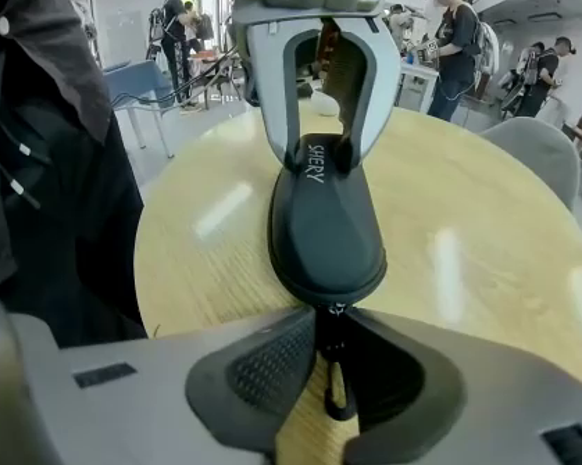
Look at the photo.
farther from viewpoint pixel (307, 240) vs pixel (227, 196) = pixel (227, 196)
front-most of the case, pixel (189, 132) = the case
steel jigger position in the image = not in this picture
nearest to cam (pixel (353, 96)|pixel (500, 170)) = pixel (353, 96)
